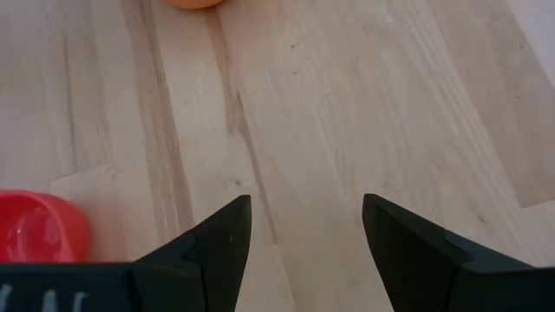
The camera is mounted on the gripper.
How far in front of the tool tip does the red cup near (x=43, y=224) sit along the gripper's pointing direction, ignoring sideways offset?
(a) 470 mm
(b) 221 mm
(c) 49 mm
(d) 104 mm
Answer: (c) 49 mm
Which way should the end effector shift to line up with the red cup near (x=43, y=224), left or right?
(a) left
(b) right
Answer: (a) left
